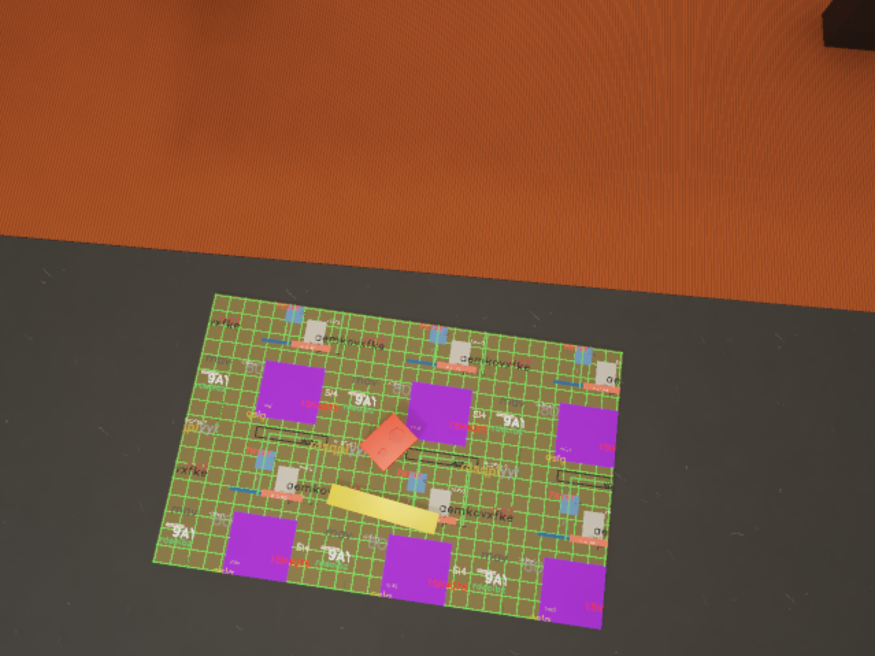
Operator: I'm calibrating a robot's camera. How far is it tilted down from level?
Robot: ~75°
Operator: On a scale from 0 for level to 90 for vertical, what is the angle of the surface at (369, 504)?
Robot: ~0°
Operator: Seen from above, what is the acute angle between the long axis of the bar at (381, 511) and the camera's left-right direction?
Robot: ~16°
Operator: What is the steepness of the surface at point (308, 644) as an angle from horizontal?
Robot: ~0°
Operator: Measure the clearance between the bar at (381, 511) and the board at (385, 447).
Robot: ~3.3 centimeters
